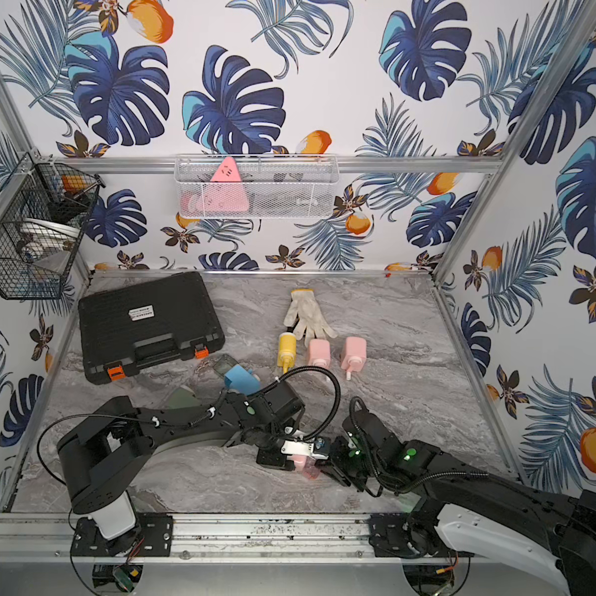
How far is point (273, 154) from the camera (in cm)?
95.3
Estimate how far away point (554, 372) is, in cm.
81.3
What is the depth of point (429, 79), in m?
0.81
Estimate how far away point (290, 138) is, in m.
0.92
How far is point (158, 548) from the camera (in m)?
0.74
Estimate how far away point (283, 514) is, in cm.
79.5
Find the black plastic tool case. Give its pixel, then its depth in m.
(125, 329), 1.021 m
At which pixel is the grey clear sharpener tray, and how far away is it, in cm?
(223, 362), 102.1 cm
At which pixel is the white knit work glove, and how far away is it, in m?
(306, 311), 1.105 m
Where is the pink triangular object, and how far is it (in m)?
(225, 192), 0.922 m
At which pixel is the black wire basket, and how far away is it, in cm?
(25, 245), 85.0 cm
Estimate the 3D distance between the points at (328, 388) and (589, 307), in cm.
55.6
